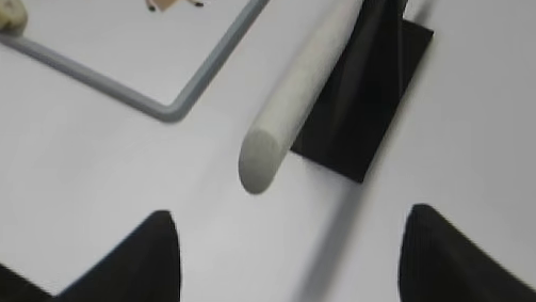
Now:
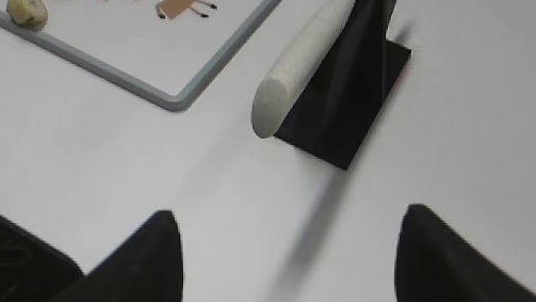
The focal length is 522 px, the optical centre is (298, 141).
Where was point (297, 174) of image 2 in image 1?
[307, 190]
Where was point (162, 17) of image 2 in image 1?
[152, 9]
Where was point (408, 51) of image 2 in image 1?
[430, 33]
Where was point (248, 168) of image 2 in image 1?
hidden
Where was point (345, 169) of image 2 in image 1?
[361, 181]
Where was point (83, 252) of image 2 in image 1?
hidden
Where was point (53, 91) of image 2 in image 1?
[38, 105]
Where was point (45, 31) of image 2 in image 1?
[25, 36]
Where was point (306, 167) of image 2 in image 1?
[316, 180]
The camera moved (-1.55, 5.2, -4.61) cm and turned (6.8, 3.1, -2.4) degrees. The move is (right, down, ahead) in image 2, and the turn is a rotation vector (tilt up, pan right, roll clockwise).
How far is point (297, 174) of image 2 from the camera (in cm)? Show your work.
Same point in image 1: (307, 190)
Lens distortion: small
With the camera's turn undone = (307, 190) rotated by (-6.8, -3.1, 2.4) degrees = (275, 253)
Shift in y = 253 - 174 = 79 px
Pixels from centre = 253 - 141 = 112 px
Depth = (focal length * move down - pixels from centre * move ahead) / shift = (522 * 5.2 - 112 * (-4.61)) / 79 = (2714.4 - (-516.32)) / 79 = 3230.72 / 79 = 40.9 cm
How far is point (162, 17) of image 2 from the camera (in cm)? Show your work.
Same point in image 1: (152, 9)
Lens distortion: small
With the camera's turn undone = (152, 9) rotated by (-6.8, -3.1, 2.4) degrees = (129, 65)
Shift in y = 65 - 17 = 48 px
Pixels from centre = 65 - 141 = -76 px
Depth = (focal length * move down - pixels from centre * move ahead) / shift = (522 * 5.2 - (-76) * (-4.61)) / 48 = (2714.4 - 350.36) / 48 = 2364.04 / 48 = 49.3 cm
